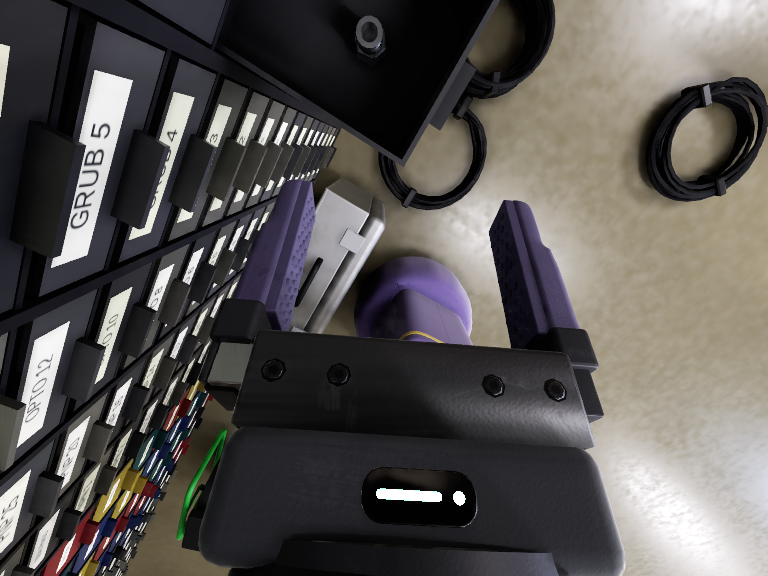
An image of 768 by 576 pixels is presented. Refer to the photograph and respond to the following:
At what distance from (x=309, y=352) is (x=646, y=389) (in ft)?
6.33

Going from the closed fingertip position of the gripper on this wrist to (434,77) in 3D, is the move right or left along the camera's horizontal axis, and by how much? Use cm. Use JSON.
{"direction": "right", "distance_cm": 2.7}

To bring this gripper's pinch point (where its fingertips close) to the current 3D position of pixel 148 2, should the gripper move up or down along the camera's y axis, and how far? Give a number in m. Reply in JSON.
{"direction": "up", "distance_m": 0.074}

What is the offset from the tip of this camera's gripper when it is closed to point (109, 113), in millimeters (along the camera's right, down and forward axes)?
(-116, -38, 4)

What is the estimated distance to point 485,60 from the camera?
1023 mm

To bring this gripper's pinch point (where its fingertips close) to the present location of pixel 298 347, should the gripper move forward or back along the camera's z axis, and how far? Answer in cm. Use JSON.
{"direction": "back", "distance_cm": 5.7}

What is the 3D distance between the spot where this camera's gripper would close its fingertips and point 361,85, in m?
0.16

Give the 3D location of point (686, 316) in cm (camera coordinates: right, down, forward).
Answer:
(124.2, 11.7, 136.7)

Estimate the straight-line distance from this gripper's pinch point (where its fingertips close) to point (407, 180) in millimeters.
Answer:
1089

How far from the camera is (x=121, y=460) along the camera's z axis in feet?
1.37

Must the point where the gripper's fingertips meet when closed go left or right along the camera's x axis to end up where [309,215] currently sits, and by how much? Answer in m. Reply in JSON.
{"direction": "left", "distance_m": 0.034}

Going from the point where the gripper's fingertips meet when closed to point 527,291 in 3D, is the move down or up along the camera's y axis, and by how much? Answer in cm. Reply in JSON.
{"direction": "down", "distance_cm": 3.2}

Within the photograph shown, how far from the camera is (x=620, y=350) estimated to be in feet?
4.69

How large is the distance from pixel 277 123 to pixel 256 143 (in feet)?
0.18

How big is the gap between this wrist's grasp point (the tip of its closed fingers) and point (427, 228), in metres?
1.12

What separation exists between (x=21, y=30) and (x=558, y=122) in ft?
4.24

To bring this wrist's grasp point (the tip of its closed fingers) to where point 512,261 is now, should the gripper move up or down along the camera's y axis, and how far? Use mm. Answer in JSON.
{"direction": "down", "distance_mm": 22}

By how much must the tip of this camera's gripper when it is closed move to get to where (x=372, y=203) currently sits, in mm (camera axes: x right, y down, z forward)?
(-45, -241, 945)

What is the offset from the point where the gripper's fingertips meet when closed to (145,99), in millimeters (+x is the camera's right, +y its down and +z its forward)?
(-112, -51, 18)

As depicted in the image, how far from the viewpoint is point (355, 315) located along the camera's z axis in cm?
118.7
